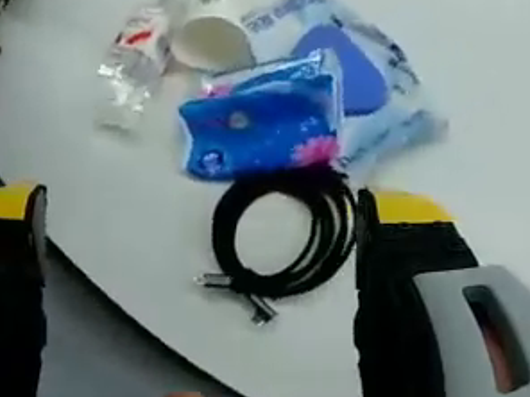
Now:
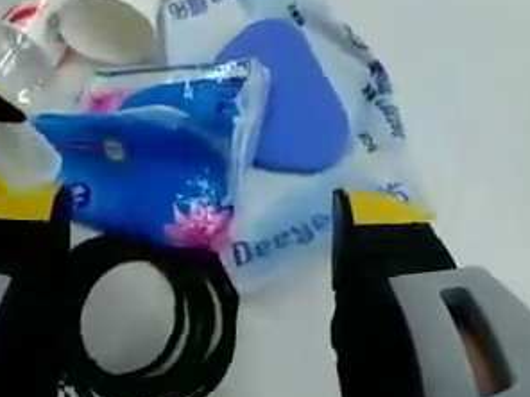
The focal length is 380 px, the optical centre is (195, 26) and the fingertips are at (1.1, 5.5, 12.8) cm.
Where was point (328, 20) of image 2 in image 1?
[359, 23]
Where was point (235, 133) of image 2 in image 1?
[332, 85]
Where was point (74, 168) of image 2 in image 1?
[205, 141]
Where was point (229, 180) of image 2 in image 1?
[331, 118]
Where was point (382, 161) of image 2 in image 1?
[410, 100]
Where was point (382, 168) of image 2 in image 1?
[411, 104]
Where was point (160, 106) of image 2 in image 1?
[275, 82]
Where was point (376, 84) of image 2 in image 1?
[397, 57]
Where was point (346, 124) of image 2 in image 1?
[384, 83]
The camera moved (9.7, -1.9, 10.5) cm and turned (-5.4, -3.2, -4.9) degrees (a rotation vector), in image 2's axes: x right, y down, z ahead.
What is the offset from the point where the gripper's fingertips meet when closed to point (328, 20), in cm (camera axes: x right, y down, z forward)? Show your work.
In image 1: (359, 23)
Lens distortion: too large to triangulate
Depth by eye ≈ 24.9 cm
Right of the camera ≈ 9.1 cm
Down from the camera ≈ -0.4 cm
Offset = (right, down, depth) - fingertips = (9.1, -0.4, 24.9) - (1.1, 5.5, 12.8) = (8.0, -5.9, 12.1) cm
Between the fingers? no
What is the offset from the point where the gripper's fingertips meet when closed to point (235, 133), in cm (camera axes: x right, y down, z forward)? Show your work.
In image 1: (332, 85)
Lens distortion: too large to triangulate
Depth by eye ≈ 16.3 cm
Right of the camera = (x - centre x) · depth / focal length = (235 - 195) · 16.3 / 380 = 1.7 cm
Down from the camera = (y - centre y) · depth / focal length = (133 - 26) · 16.3 / 380 = 4.6 cm
Offset = (right, down, depth) - fingertips = (1.7, 4.6, 16.3) - (1.1, 5.5, 12.8) = (0.6, -0.9, 3.5) cm
Between the fingers? no
